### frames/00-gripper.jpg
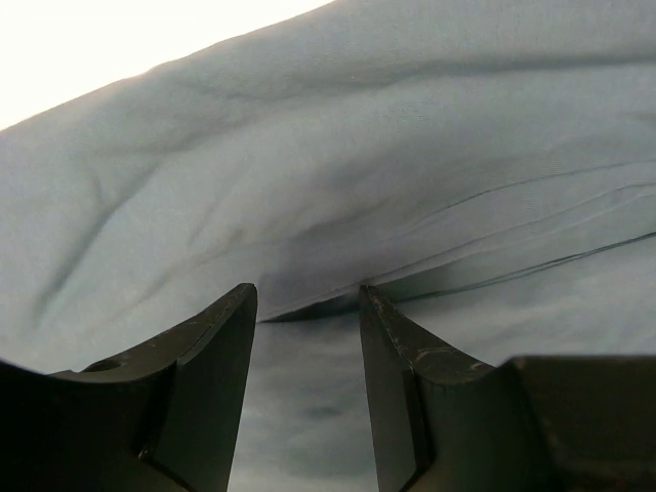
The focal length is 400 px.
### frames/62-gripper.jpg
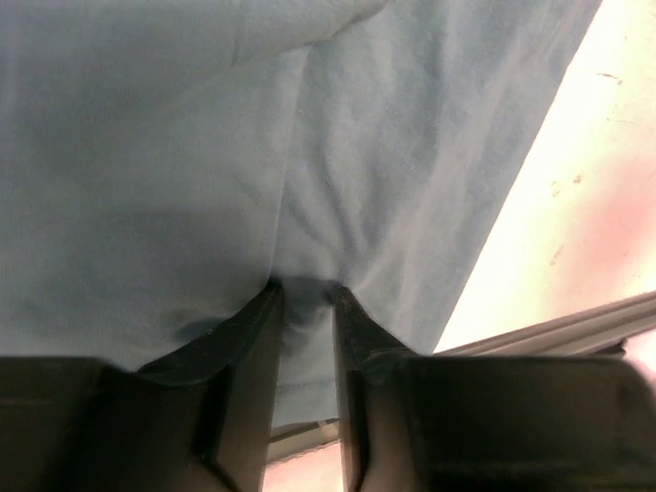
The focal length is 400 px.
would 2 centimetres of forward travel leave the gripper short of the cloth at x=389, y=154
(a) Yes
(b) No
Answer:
a
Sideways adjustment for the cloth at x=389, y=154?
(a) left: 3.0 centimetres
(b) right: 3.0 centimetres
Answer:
b
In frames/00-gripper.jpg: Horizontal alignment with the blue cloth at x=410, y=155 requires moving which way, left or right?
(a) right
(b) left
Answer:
a
